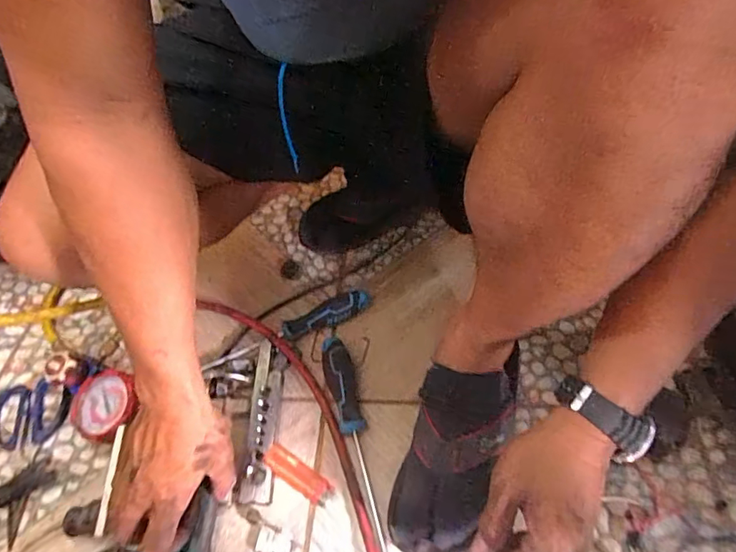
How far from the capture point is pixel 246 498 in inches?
20.00

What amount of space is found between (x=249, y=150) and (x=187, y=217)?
0.15 m

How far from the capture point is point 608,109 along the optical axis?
19.9 centimetres

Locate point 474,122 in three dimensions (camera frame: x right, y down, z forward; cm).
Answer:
(7.0, -10.1, 32.4)

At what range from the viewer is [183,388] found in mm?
419

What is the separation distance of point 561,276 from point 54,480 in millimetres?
544

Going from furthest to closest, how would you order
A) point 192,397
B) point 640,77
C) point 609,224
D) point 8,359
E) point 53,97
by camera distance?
point 8,359 > point 192,397 > point 53,97 > point 609,224 > point 640,77

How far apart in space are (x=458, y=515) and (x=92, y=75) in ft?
1.45

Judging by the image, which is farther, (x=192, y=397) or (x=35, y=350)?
(x=35, y=350)

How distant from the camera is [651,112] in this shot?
0.19 metres

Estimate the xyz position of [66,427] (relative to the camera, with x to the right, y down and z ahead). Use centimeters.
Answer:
(-33.1, 16.6, 56.8)

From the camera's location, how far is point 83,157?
1.092ft

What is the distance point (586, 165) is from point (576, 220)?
0.04 m

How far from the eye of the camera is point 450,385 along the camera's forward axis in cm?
50.8

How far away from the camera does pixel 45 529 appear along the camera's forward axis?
1.662 feet

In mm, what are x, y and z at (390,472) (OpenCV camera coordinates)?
(24, 200, 513)

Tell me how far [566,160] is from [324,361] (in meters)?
0.40

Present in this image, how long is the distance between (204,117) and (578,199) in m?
0.38

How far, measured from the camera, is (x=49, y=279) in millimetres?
487

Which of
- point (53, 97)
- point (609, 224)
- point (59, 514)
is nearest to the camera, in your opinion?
point (609, 224)

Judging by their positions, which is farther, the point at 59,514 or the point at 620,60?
the point at 59,514

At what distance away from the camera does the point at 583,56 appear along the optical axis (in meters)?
0.20

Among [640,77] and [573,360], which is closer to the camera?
[640,77]
